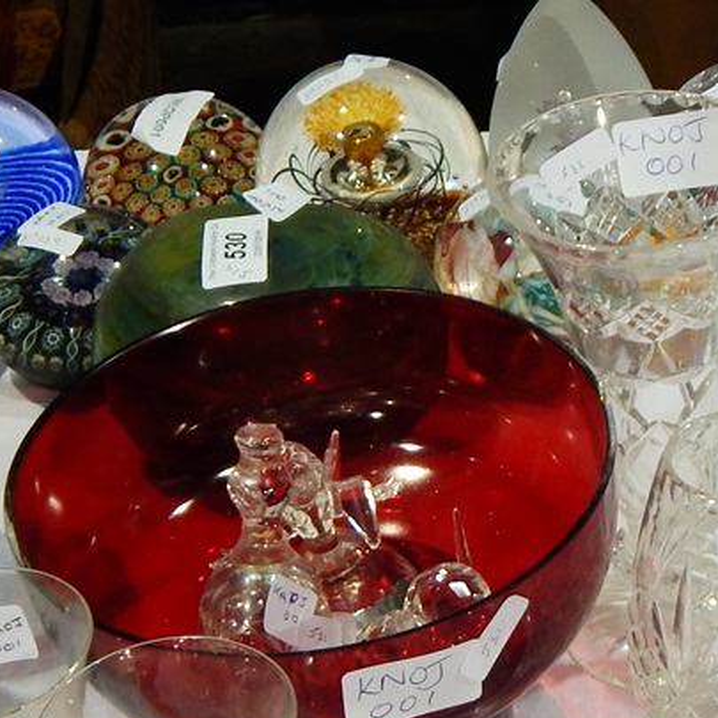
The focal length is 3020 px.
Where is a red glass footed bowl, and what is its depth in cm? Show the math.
Position in the image: (433, 490)
Edge pixels: (55, 405), (587, 608)
Span in the image = sqrt((587 - 55)^2 + (608 - 405)^2) = 569 px
Actual span: about 18.9 cm
Distance from the camera = focal length * actual span / span in the image = 3020 * 18.9 / 569 = 100.3 cm
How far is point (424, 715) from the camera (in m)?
0.90
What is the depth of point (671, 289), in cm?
97.5
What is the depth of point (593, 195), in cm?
104.9
